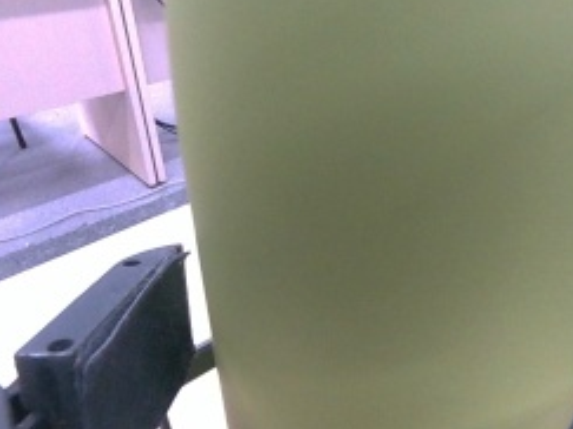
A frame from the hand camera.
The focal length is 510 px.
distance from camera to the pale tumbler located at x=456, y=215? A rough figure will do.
0.04 meters

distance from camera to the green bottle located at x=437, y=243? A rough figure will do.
0.05 meters

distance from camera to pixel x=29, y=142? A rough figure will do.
2.07 meters

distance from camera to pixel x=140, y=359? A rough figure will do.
0.08 meters

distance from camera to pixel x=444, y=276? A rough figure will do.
0.05 meters

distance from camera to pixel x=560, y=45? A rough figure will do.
0.04 meters

